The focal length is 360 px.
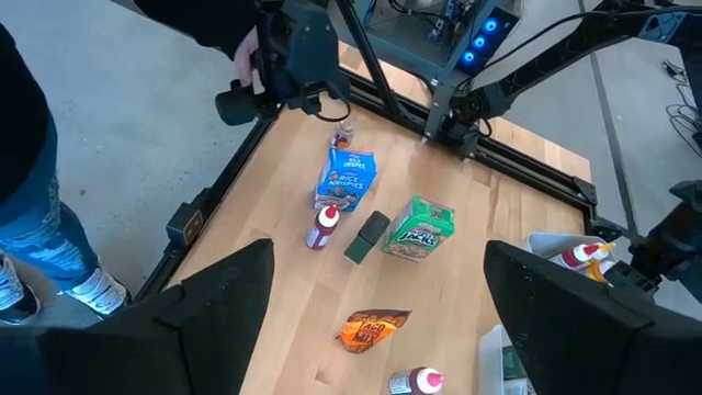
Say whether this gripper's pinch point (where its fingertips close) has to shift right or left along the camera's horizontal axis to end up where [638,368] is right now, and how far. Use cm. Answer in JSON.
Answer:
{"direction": "right", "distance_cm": 3.6}

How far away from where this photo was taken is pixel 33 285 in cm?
117.1

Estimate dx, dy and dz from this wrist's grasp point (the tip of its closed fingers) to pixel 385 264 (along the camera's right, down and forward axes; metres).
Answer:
(0.051, 0.101, 0.499)

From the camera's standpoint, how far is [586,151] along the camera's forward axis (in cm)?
249.9

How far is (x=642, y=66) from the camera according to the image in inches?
140.21

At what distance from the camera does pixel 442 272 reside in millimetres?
633

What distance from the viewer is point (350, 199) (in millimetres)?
606

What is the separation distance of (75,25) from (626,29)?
2.229 m

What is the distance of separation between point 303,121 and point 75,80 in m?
1.474

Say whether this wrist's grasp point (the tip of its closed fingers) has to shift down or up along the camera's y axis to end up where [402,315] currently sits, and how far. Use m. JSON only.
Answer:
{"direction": "down", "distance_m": 0.135}

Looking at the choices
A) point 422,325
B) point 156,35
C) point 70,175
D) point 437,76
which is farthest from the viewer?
point 437,76

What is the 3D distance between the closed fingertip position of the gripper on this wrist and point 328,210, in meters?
0.403

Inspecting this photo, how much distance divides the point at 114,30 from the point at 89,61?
0.261 metres

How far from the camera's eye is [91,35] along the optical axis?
1.738 m

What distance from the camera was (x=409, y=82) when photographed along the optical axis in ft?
2.912

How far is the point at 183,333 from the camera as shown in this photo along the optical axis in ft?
0.193

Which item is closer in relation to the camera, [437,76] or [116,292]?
[116,292]

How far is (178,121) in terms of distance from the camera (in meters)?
1.629

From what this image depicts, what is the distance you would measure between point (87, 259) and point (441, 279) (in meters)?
0.903

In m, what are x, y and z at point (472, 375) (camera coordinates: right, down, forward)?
(0.192, 0.282, 0.551)

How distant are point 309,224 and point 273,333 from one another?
0.184 metres

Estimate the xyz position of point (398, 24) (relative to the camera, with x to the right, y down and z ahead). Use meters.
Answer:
(0.299, -1.033, 2.152)

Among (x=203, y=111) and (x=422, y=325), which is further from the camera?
(x=203, y=111)

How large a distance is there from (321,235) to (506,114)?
2299 mm

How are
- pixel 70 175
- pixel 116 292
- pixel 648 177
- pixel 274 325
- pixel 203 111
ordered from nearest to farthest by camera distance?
pixel 274 325 → pixel 116 292 → pixel 70 175 → pixel 203 111 → pixel 648 177

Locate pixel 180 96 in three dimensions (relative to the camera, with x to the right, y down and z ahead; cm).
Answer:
(-81.3, -47.5, 170.4)

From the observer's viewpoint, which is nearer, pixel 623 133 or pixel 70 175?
pixel 70 175
